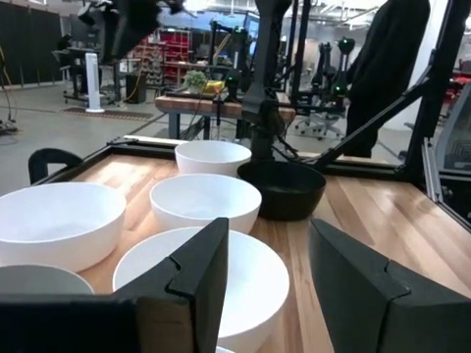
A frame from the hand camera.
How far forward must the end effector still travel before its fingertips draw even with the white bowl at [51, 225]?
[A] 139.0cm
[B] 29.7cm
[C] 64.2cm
[B] 29.7cm
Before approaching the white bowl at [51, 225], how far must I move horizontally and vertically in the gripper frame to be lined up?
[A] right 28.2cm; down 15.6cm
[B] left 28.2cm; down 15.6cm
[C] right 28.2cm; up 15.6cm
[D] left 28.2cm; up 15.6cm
[B] left 28.2cm; down 15.6cm
